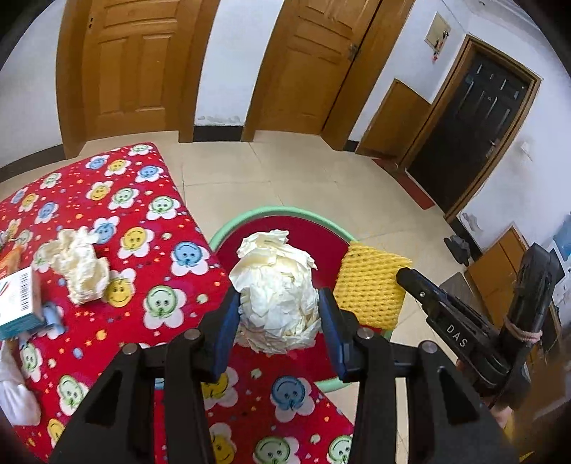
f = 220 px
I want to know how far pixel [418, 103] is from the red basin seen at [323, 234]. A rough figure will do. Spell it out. Two hundred twenty-six centimetres.
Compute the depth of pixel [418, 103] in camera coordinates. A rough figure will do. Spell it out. One hundred sixty centimetres.
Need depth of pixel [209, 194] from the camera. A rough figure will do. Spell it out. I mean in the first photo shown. One hundred five centimetres.
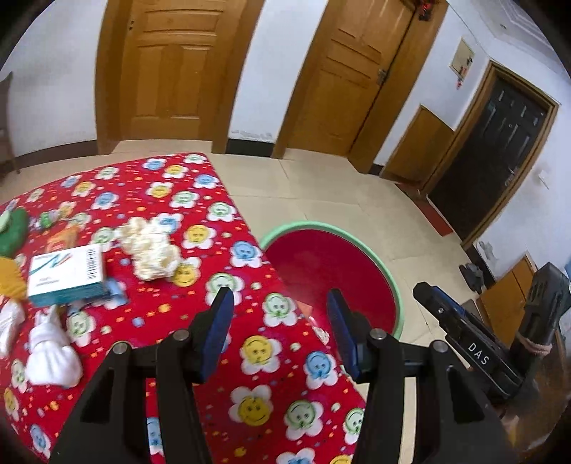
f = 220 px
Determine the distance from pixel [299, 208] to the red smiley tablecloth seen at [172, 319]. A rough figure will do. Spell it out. One hundred fifteen centimetres.
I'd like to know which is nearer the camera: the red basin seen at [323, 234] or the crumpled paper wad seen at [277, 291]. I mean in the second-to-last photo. The crumpled paper wad.
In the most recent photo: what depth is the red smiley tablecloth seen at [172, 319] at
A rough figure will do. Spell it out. Seventeen centimetres.
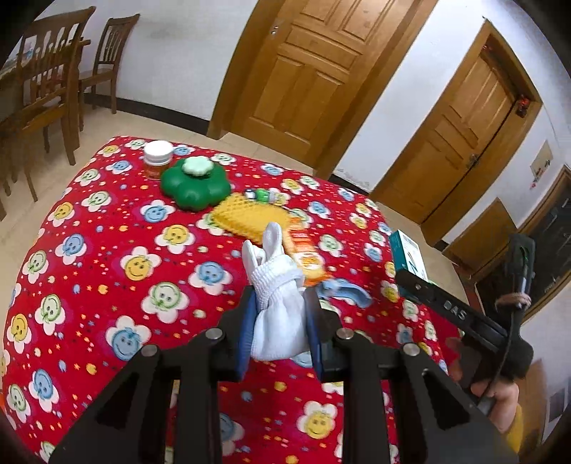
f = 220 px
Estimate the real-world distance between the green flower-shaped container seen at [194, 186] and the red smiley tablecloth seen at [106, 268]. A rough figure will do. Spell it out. Fourteen centimetres.
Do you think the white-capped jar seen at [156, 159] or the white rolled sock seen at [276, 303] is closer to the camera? The white rolled sock.
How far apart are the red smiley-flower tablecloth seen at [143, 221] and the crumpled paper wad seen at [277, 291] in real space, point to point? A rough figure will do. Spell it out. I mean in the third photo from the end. Seventeen centimetres.
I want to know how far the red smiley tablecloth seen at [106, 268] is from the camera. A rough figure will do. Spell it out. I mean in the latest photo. Sixteen centimetres.
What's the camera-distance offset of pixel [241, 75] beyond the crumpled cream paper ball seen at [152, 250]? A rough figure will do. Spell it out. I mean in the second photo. Eighty-seven centimetres.
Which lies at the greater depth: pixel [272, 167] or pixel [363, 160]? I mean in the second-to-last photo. Pixel [363, 160].
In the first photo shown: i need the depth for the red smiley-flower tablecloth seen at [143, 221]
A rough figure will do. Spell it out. Nineteen centimetres.
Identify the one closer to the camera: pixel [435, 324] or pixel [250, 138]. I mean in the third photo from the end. Pixel [435, 324].
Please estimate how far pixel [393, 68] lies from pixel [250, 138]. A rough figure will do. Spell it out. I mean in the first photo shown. One hundred thirty-eight centimetres.
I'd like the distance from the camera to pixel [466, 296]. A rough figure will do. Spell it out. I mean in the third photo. One hundred sixty-one centimetres.
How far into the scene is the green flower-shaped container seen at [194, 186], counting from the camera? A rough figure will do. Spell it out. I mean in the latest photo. Twenty-four centimetres.
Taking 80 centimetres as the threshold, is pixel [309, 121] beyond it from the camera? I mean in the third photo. Yes.
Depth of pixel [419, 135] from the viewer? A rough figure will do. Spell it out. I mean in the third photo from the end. One hundred eighty-nine centimetres.
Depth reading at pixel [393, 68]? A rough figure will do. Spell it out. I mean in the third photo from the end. One hundred twenty-seven centimetres.
